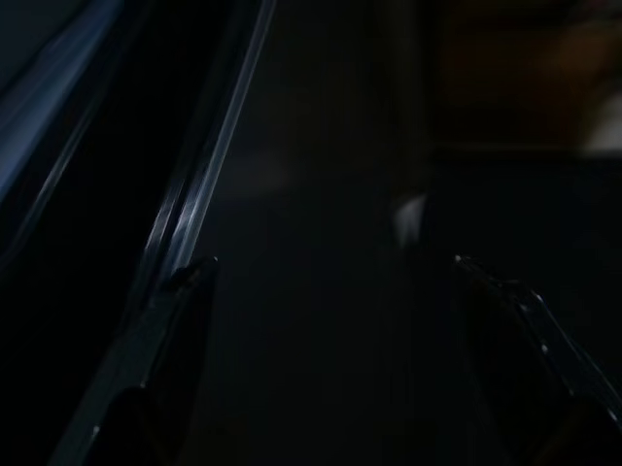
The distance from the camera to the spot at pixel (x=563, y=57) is 81.4 centimeters.
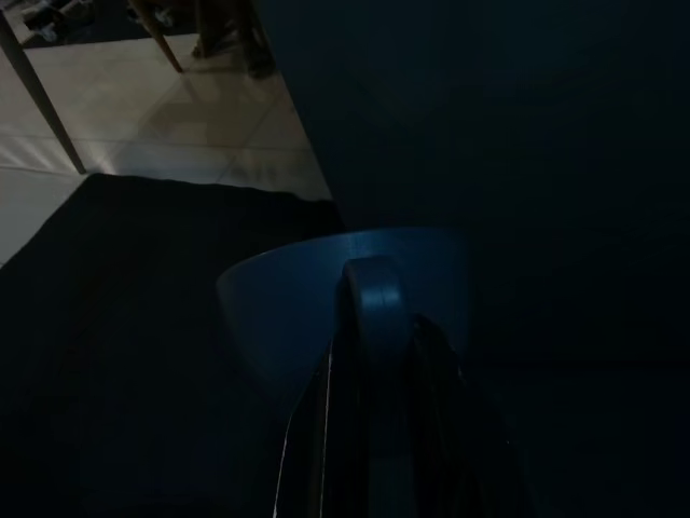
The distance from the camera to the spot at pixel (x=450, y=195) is 50.1 centimeters.
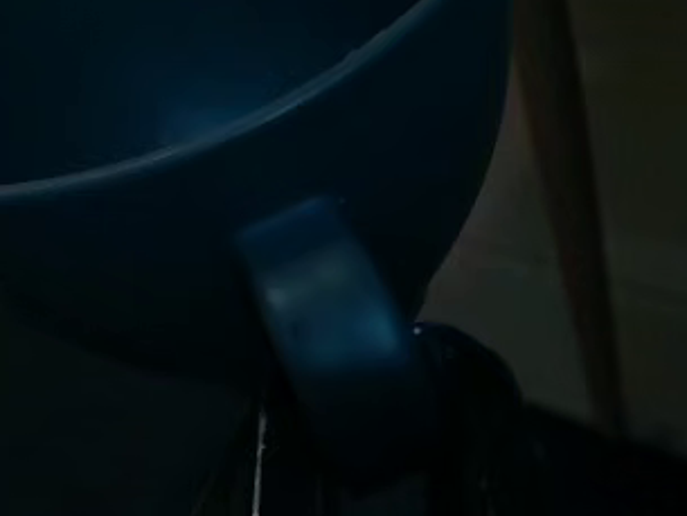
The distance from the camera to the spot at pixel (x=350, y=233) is 8.8 centimeters.
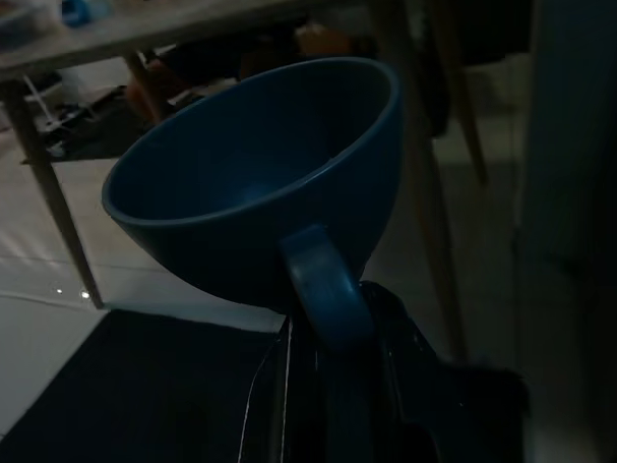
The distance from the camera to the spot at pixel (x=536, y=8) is 64.0 centimeters.
